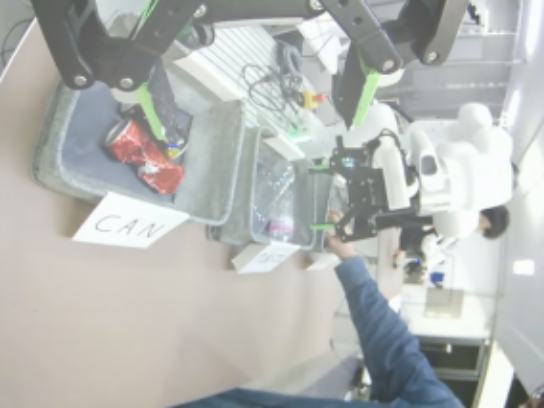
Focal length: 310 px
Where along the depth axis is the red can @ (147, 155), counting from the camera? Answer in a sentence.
The photo places the red can @ (147, 155) at a depth of 38.0cm.
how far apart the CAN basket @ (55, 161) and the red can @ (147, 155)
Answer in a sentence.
The red can @ (147, 155) lies at a distance from the CAN basket @ (55, 161) of about 14.3cm.
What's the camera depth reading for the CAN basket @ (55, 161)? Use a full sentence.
The camera's distance to the CAN basket @ (55, 161) comes out to 24.4cm.
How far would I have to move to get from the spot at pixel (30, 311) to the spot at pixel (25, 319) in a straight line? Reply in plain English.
Straight-line distance, the spot at pixel (30, 311) to the spot at pixel (25, 319): 1.3cm.
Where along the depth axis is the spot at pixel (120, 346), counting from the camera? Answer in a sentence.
Seen from the camera, the spot at pixel (120, 346) lies at a depth of 37.5cm.
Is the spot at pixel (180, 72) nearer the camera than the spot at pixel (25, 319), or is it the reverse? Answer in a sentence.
Of the spot at pixel (180, 72) and the spot at pixel (25, 319), nearest the camera position is the spot at pixel (25, 319).
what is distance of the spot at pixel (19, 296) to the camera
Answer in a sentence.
The range from the camera to the spot at pixel (19, 296) is 25.1cm.
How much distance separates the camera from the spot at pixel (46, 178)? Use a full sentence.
The camera's distance to the spot at pixel (46, 178) comes out to 26.1cm.
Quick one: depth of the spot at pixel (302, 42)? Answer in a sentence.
The spot at pixel (302, 42) appears at a camera distance of 112.0cm.
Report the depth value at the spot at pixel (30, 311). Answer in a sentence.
Judging by eye, the spot at pixel (30, 311) is 26.3cm from the camera.
